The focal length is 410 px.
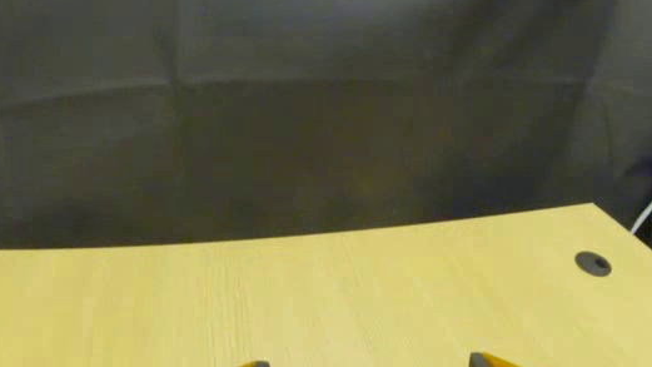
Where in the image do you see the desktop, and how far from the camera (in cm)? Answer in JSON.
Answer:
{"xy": [73, 337], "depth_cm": 32.6}

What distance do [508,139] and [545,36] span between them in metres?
0.23

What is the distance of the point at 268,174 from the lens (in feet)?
2.13

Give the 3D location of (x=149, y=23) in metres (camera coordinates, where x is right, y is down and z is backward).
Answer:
(-0.267, -0.265, -0.502)

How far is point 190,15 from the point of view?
51.1 centimetres

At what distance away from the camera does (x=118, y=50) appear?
0.51 metres

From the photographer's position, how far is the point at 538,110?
2.152ft

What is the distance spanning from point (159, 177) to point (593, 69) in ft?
2.73

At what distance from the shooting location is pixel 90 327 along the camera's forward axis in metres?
0.34

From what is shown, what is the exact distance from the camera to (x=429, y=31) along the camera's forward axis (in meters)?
0.57

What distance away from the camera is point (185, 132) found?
590mm

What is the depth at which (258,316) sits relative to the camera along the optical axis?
39.2 centimetres

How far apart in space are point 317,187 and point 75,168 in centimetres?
42.0

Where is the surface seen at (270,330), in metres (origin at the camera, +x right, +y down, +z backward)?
(-0.059, 0.167, -0.376)

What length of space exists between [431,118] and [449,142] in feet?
0.21

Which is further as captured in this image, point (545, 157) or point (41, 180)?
point (545, 157)

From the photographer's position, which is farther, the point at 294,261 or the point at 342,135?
the point at 342,135
